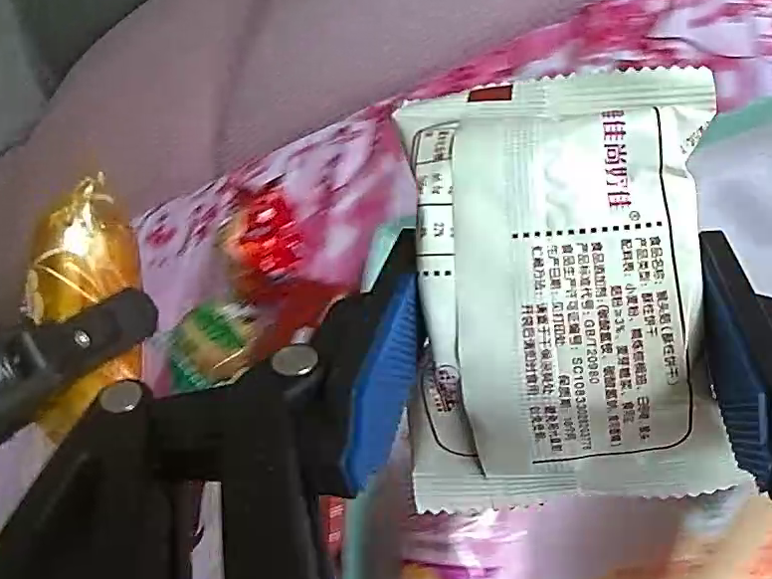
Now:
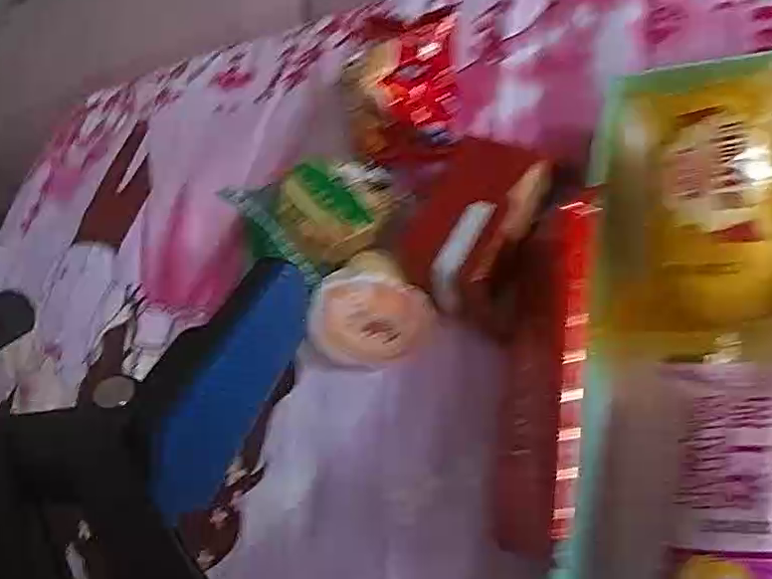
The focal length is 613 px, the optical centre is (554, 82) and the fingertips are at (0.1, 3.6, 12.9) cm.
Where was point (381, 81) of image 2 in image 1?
[237, 241]
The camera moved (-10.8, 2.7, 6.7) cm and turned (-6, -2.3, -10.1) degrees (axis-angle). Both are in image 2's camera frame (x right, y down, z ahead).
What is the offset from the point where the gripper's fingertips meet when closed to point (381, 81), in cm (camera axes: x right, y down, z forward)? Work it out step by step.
Match in image 1: (237, 241)
Lens distortion: too large to triangulate
Depth ≈ 26.4 cm
Right of the camera ≈ -7.7 cm
Down from the camera ≈ -0.1 cm
Offset = (right, down, depth) - fingertips = (-7.7, -0.1, 26.4) - (0.1, 3.6, 12.9) = (-7.8, -3.7, 13.5) cm
Between the fingers? no
